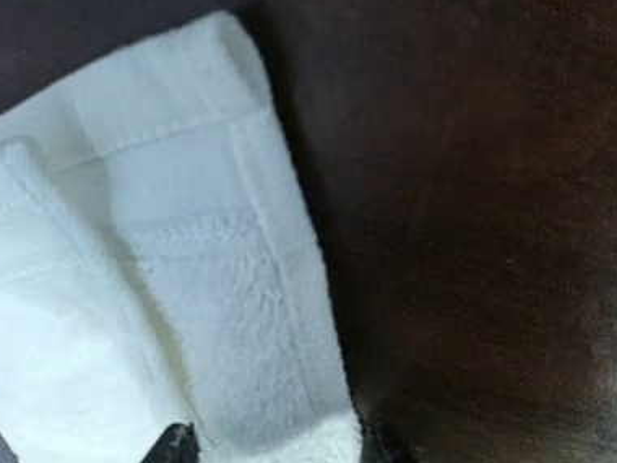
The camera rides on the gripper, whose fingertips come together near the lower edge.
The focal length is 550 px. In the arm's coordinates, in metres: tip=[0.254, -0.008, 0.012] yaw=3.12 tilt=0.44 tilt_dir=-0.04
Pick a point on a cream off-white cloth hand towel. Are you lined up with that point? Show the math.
Cream off-white cloth hand towel: pixel (109, 257)
Going straight down, the gripper lands at: (279, 450)
Error right in the image ≈ -0.032 m
Error up in the image ≈ 0.035 m
Image right, in the arm's axes = (cos(yaw), sin(yaw)) = (cos(3.12), sin(3.12)) = (-1.000, 0.022)
Image up, in the arm's axes = (-sin(yaw), cos(yaw)) = (-0.022, -1.000)
Move = error right * image right + error up * image up = -0.032 * (-1.000, 0.022) + 0.035 * (-0.022, -1.000) = (0.031, -0.036) m
Goal = tip + move = (0.254, -0.008) + (0.031, -0.036) = (0.285, -0.044) m
Distance to move = sqrt(0.031^2 + (-0.036)^2) = 0.048 m
Lined up (within 0.02 m)? 0.048 >= 0.02, so no
